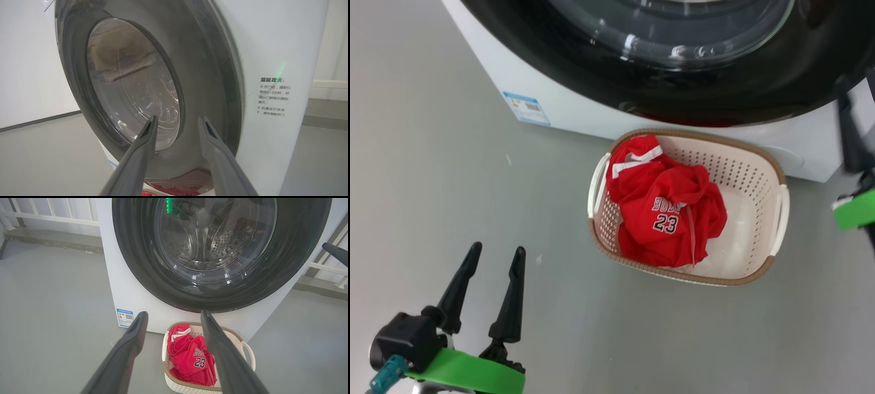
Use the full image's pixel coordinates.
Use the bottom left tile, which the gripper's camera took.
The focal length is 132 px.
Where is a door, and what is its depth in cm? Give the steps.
Position in the image: (135, 252)
Endpoints: (122, 255), (309, 255)
Size in pixels = 309 − 122 = 187 px
True size ≈ 49.6 cm
Depth = focal length × true size ÷ size in pixels = 132 × 49.6 ÷ 187 = 35.0 cm
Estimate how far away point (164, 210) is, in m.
0.346
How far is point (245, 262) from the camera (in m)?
0.401
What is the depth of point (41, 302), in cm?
71.9
